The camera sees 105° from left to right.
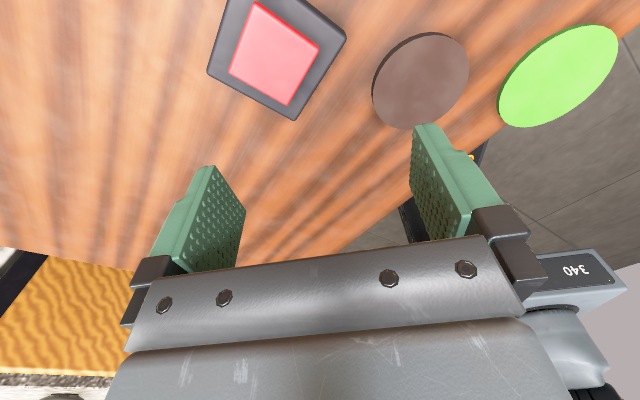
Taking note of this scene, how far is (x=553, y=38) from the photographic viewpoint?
0.232m

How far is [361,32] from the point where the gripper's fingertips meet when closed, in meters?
0.175

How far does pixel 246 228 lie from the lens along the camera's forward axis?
444 millimetres

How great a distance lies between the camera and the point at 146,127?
291 mm

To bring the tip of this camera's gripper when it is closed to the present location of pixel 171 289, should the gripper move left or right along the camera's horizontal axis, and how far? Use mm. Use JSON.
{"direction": "left", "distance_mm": 41}

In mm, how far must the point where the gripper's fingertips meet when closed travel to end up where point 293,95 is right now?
140

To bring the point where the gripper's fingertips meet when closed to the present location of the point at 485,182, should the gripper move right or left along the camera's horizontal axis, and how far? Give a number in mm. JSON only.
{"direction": "right", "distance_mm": 55}

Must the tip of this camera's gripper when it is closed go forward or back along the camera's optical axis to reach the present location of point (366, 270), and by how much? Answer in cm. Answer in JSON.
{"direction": "back", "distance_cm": 6.7}

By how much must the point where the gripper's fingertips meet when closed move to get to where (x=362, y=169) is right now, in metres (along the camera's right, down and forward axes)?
(0.061, -0.030, 0.220)

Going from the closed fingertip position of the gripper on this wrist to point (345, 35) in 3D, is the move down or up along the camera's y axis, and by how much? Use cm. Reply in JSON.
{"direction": "up", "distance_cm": 12.8}

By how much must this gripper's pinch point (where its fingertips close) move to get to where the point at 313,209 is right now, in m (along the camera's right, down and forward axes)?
(-0.009, 0.029, 0.281)

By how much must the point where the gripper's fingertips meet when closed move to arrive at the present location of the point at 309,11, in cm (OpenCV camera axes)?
(-0.7, -13.7, 6.8)

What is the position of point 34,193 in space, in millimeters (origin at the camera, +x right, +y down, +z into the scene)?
(-415, -9, 363)

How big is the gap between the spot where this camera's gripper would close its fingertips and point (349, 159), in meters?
0.214

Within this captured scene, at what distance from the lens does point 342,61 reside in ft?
0.806

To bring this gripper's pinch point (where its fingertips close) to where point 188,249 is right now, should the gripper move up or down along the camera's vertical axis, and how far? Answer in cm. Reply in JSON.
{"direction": "down", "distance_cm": 3.2}

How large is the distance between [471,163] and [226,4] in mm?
217

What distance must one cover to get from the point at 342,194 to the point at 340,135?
107 millimetres

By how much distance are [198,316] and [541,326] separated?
59.7 centimetres

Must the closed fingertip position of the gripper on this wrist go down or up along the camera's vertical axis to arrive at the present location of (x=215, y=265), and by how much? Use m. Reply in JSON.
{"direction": "down", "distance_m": 0.042}
